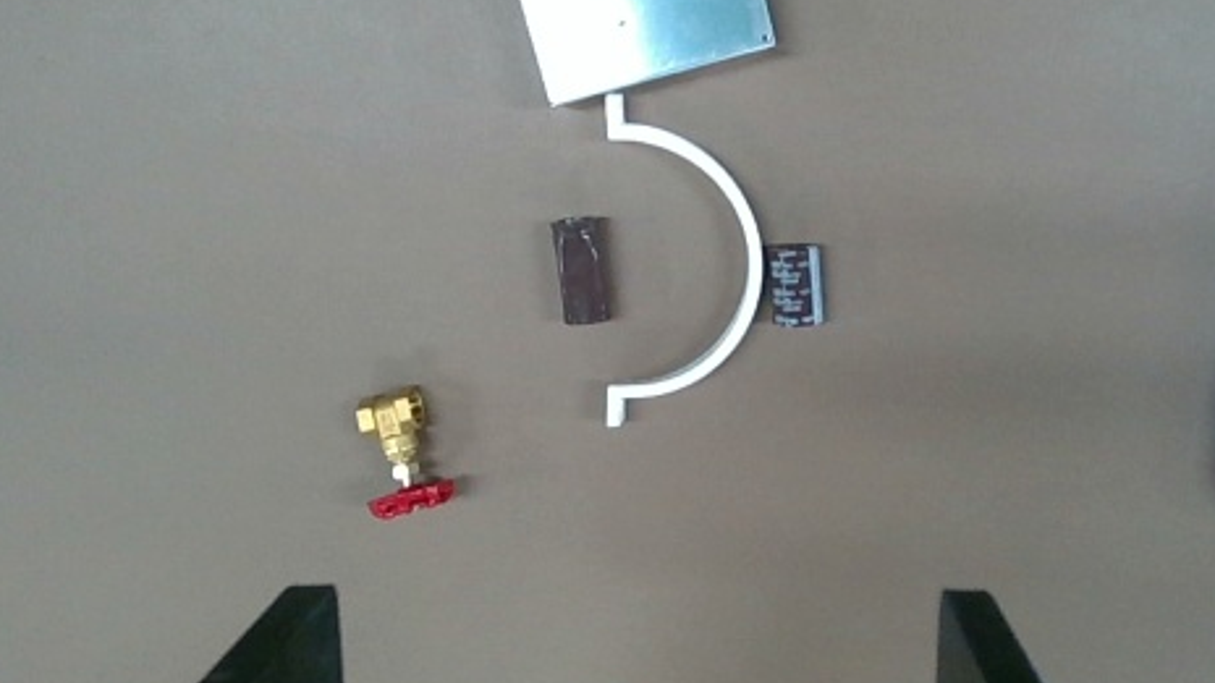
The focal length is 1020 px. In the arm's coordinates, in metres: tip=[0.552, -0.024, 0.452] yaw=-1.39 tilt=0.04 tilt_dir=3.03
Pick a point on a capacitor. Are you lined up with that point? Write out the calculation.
Capacitor: at (797, 286)
Where the gripper would land: (694, 272)
Offset right in the image ≈ 0.062 m
Offset up in the image ≈ -0.006 m
Image right, in the arm's axes = (cos(yaw), sin(yaw)) = (cos(-1.39), sin(-1.39)) = (0.180, -0.984)
Image up, in the arm's axes = (-sin(yaw), cos(yaw)) = (0.984, 0.180)
Move = offset right * image right + offset up * image up = 0.062 * (0.180, -0.984) + (-0.006) * (0.984, 0.180) = (0.005, -0.062) m
Goal = tip + move = (0.552, -0.024) + (0.005, -0.062) = (0.557, -0.086) m
Length of the move = sqrt(0.005^2 + (-0.062)^2) = 0.062 m
Lined up (within 0.02 m)? 0.062 >= 0.02, so no
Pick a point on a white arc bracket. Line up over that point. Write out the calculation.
White arc bracket: at (752, 262)
Where the gripper would land: (694, 272)
Offset right in the image ≈ 0.035 m
Offset up in the image ≈ 0.009 m
Image right, in the arm's axes = (cos(yaw), sin(yaw)) = (cos(-1.39), sin(-1.39)) = (0.180, -0.984)
Image up, in the arm's axes = (-sin(yaw), cos(yaw)) = (0.984, 0.180)
Move = offset right * image right + offset up * image up = 0.035 * (0.180, -0.984) + 0.009 * (0.984, 0.180) = (0.015, -0.033) m
Goal = tip + move = (0.552, -0.024) + (0.015, -0.033) = (0.567, -0.057) m
Length of the move = sqrt(0.015^2 + (-0.033)^2) = 0.036 m
Lined up before the move (within 0.02 m)? 0.036 >= 0.02, so no
